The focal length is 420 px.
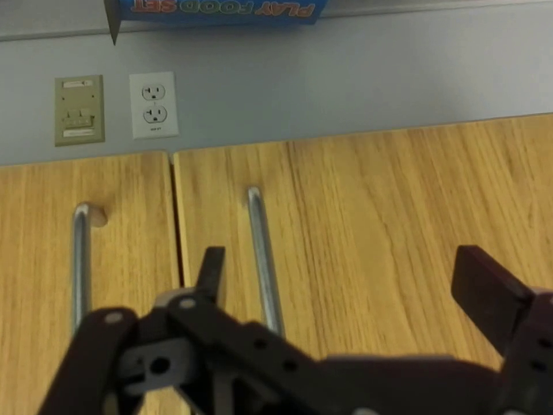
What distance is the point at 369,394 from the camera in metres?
0.078

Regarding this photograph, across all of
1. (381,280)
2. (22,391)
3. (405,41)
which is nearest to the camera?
(22,391)

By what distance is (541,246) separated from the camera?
9.19 inches

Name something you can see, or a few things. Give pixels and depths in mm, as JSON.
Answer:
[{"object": "box", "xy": [219, 17], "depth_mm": 600}]

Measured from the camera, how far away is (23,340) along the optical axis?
0.185 meters

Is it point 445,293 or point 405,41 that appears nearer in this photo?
point 445,293

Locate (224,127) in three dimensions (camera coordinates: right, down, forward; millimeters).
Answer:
(-79, -122, 637)

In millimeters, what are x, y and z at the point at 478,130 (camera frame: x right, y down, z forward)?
(117, -45, 252)

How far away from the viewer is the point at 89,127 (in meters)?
0.610

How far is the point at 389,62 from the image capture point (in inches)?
27.80

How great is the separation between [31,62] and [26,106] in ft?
0.253

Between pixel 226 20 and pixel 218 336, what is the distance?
60.3 cm

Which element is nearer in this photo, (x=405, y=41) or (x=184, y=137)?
(x=184, y=137)

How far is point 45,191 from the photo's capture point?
0.209 m

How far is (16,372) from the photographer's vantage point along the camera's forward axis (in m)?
0.181

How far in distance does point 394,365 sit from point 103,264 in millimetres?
153

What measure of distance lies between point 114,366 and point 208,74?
2.051 ft

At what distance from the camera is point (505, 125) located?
0.838 feet
